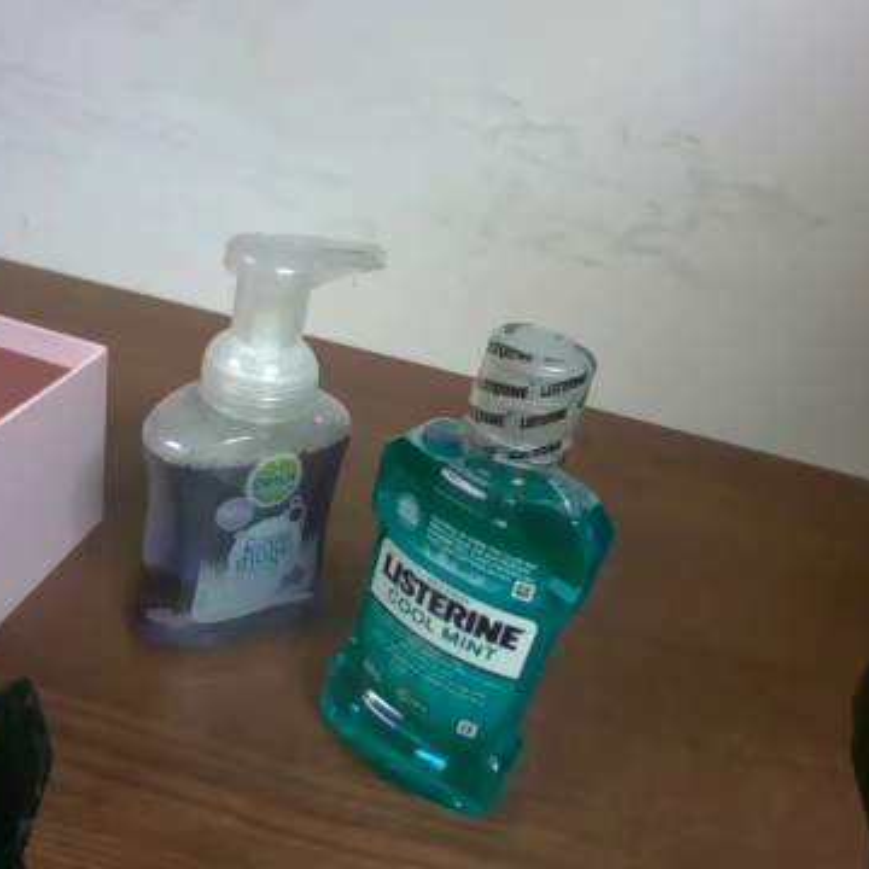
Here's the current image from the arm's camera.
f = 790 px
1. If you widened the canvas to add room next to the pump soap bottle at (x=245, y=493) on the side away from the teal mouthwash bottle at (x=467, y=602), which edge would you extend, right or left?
left
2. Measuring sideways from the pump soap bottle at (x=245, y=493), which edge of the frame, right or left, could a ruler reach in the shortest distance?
left
